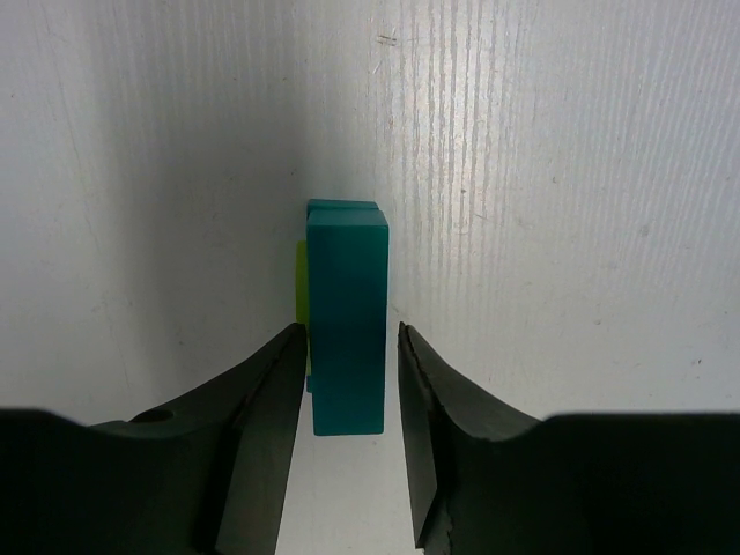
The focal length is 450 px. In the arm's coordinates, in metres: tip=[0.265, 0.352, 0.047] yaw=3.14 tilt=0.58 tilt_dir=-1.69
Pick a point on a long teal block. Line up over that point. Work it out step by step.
Long teal block: pixel (348, 239)
Where the gripper would land: (351, 334)
Offset right in the picture ~ -0.001 m
Offset up in the picture ~ 0.034 m
Picture right, in the arm's axes = (cos(yaw), sin(yaw)) = (cos(3.14), sin(3.14)) = (-1.000, 0.002)
Picture up, in the arm's axes = (-sin(yaw), cos(yaw)) = (-0.002, -1.000)
Move = offset right * picture right + offset up * picture up = -0.001 * (-1.000, 0.002) + 0.034 * (-0.002, -1.000) = (0.001, -0.034) m
Target = tip + move = (0.265, 0.352) + (0.001, -0.034) = (0.266, 0.318) m
Length of the move = sqrt(0.001**2 + (-0.034)**2) = 0.034 m
Lined up before the move (within 0.02 m)? 0.034 >= 0.02, so no
